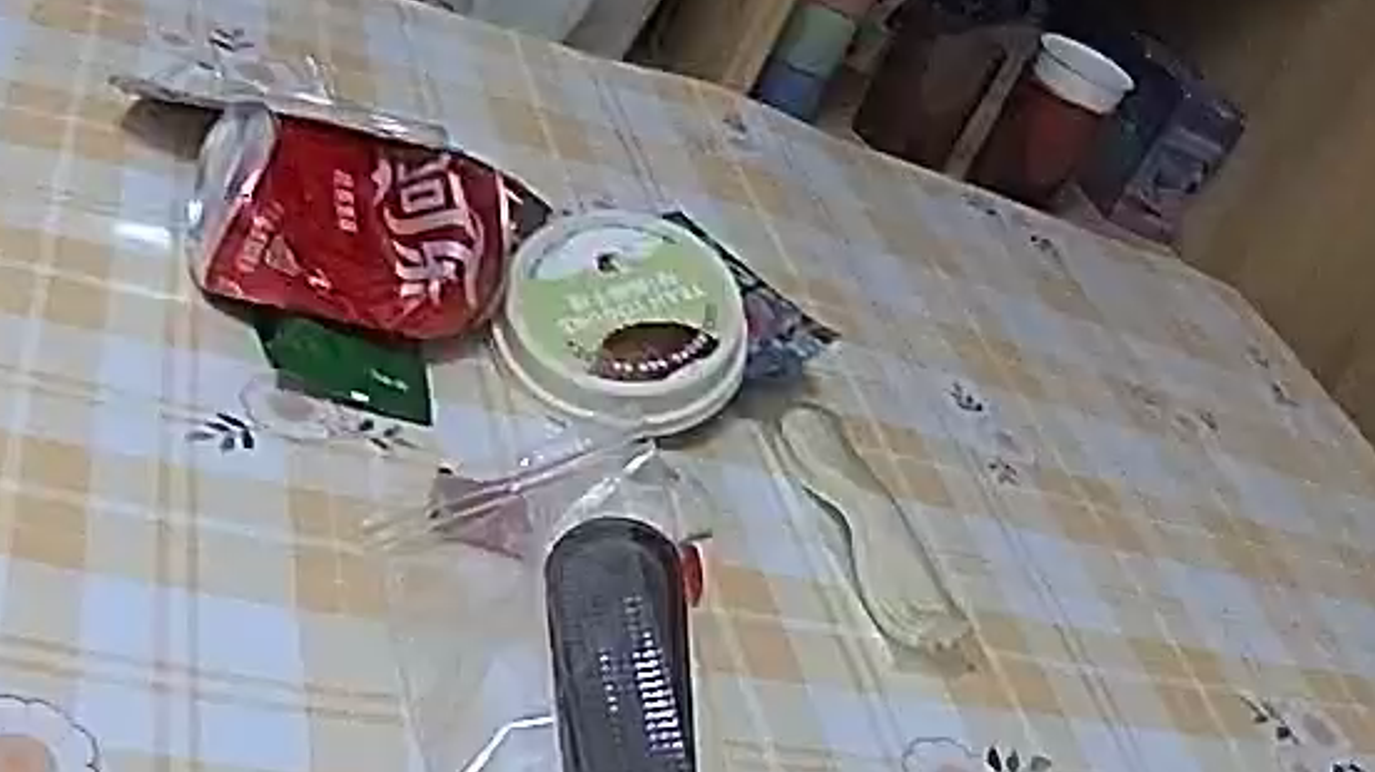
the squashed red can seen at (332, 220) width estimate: 0.099 metres
